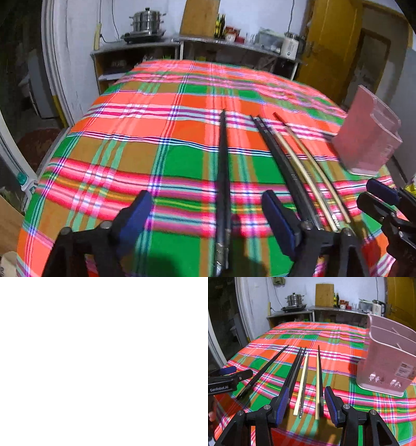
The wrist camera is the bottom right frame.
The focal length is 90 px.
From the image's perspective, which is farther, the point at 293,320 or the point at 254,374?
the point at 293,320

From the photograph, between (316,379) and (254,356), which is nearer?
(316,379)

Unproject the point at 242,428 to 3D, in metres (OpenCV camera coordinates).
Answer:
(-0.050, 0.049, 0.041)

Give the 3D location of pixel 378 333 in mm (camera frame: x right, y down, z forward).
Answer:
(129, -54, 141)

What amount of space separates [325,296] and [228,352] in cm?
266.2

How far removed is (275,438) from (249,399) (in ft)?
0.363

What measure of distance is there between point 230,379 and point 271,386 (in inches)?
4.07

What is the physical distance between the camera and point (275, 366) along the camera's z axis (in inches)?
9.83

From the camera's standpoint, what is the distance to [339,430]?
0.116m

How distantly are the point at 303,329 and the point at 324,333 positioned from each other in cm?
13.0

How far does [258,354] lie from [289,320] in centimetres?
127.2

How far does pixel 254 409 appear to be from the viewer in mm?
146

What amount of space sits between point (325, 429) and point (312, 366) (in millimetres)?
157

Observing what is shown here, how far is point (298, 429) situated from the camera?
4.83 inches

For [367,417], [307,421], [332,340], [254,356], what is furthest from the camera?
[332,340]

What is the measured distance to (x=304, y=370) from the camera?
23.1 cm

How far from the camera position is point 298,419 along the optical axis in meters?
0.138

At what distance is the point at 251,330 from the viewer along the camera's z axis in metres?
1.101

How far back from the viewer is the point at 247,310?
0.914 metres

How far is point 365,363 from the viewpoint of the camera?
160 millimetres

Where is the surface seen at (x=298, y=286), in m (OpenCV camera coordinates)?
(-0.204, -1.347, 1.273)

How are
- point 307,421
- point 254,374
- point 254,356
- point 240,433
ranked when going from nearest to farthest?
point 240,433 < point 307,421 < point 254,374 < point 254,356

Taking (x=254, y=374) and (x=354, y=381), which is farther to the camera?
(x=254, y=374)
